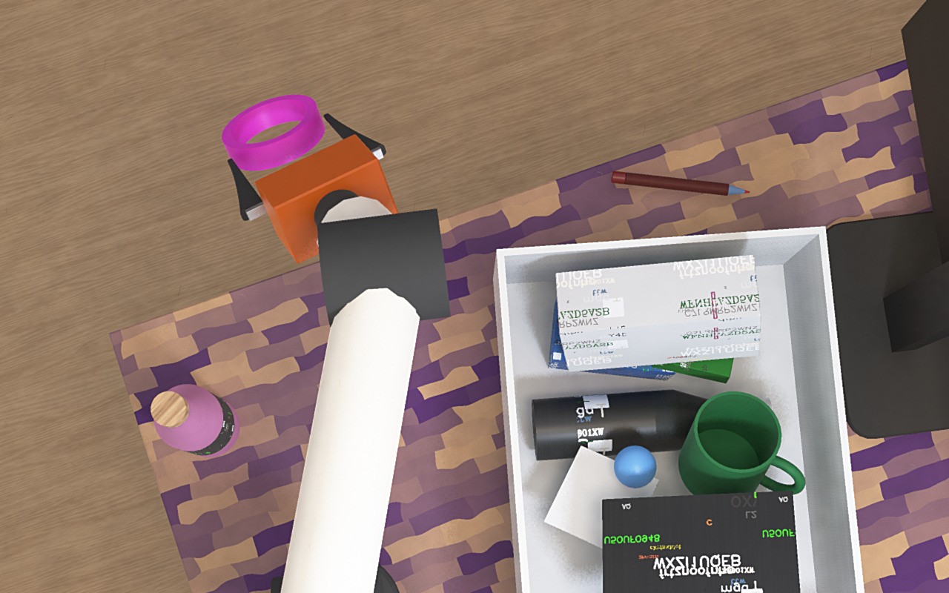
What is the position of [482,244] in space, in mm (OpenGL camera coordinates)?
(8, 52, -1643)

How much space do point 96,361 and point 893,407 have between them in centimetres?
134.0

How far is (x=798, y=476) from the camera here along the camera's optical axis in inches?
58.05

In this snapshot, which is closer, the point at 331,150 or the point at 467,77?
the point at 331,150

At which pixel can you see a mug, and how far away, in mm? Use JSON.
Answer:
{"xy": [735, 445], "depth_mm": 1557}

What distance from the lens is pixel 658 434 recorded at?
1557 millimetres

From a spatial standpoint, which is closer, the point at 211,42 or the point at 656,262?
the point at 656,262

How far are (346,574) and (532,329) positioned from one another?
0.520 meters

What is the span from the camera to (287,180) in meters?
1.370

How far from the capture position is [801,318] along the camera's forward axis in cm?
157.4

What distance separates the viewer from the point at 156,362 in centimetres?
162.3

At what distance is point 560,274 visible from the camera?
146.1 centimetres

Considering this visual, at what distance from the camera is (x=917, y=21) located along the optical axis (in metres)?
1.492

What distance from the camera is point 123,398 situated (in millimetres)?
2495

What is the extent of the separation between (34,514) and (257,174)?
0.623 meters

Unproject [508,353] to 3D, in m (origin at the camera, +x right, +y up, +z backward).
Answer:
(0.030, -0.052, -1.456)

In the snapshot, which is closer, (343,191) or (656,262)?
(343,191)

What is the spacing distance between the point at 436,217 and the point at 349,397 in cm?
15.6
